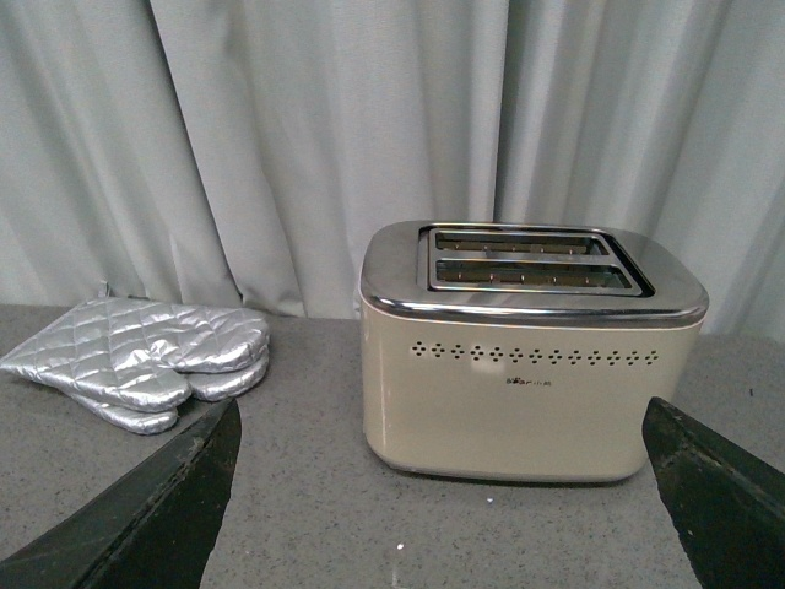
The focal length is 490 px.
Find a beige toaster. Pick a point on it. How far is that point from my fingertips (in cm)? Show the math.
Where the fingertips would meet: pixel (431, 409), depth ≈ 10.0 cm
Beige toaster: pixel (521, 344), depth ≈ 33.1 cm
Forward = object depth − fingertip depth = 33.1 − 10.0 = 23.1 cm
Right of the fingertips ≈ 7.9 cm
Down from the fingertips ≈ 0.7 cm
Straight-line distance = √(forward² + right² + down²) = √(23.1² + 7.9² + 0.7²) = 24.4 cm
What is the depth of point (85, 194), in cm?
57.9
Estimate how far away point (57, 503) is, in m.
0.401
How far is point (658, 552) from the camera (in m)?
0.366
